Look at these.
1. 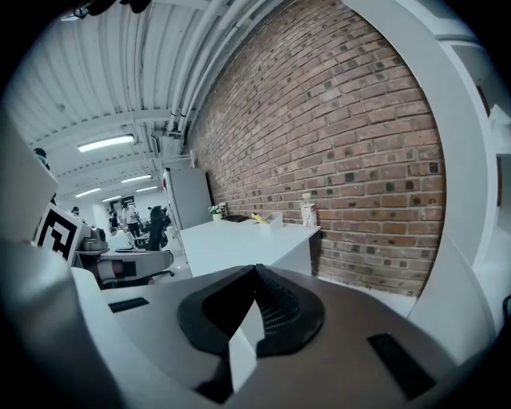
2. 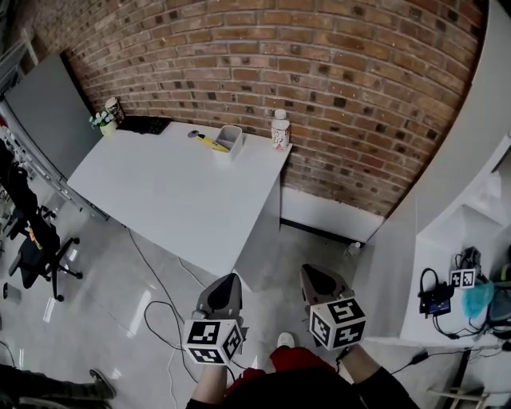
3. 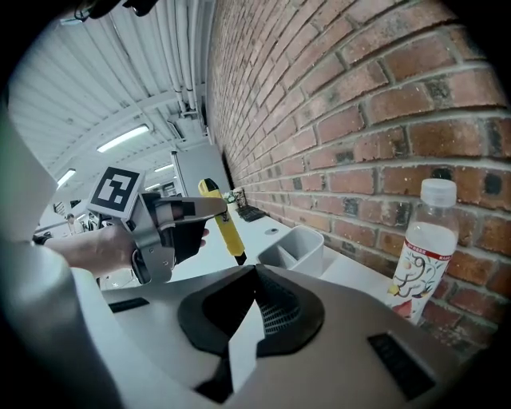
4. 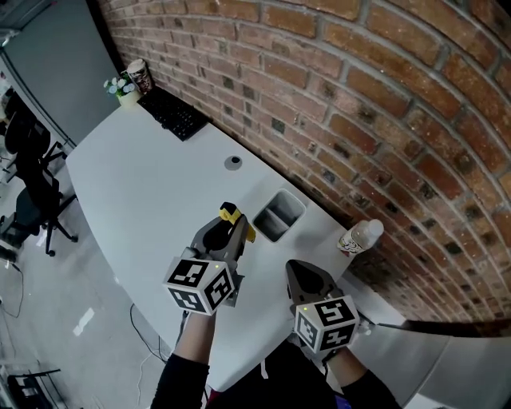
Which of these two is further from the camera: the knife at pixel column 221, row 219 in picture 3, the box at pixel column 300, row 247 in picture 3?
Probably the box.
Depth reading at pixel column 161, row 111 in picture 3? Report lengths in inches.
Roughly 67.1 inches.
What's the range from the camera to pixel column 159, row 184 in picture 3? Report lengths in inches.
133.1 inches, roughly.
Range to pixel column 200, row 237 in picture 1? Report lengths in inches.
About 32.5 inches.
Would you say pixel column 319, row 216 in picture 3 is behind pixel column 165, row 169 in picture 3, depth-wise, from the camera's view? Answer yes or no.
no
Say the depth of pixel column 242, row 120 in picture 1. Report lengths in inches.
Close to 34.8 inches.
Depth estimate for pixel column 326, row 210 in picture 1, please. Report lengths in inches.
Close to 22.8 inches.
